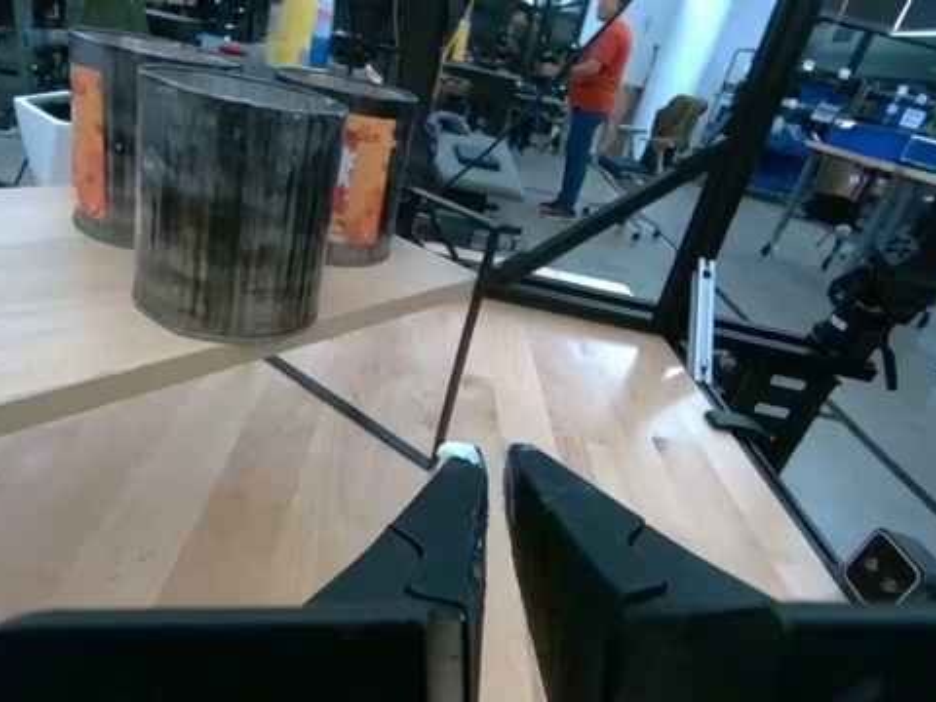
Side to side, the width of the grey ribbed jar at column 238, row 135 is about 7.0 cm.
